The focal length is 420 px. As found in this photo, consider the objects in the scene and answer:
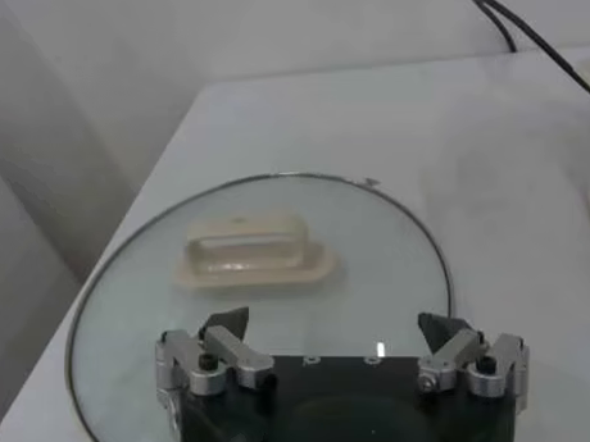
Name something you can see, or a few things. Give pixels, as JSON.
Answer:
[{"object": "glass lid", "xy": [158, 326]}]

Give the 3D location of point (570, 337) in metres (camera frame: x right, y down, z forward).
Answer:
(0.175, 0.074, 0.260)

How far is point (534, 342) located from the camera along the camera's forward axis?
10.29 inches

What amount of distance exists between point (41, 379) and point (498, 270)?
336mm

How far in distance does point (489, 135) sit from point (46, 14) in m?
0.60

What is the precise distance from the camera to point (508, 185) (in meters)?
0.37

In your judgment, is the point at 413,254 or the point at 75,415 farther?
the point at 413,254

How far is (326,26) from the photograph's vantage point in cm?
57.3

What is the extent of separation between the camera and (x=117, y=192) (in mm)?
792

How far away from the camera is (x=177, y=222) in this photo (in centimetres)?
39.9

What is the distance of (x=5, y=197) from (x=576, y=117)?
0.73 meters

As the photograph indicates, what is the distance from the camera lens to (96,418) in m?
0.27

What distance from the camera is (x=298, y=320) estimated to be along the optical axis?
0.30 m

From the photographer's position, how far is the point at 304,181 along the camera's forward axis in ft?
1.35

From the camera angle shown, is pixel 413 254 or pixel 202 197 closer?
pixel 413 254

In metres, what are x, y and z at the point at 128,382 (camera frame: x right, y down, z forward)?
(-0.109, 0.106, 0.283)

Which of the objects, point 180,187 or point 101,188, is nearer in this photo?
point 180,187

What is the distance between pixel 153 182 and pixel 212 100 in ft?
0.60
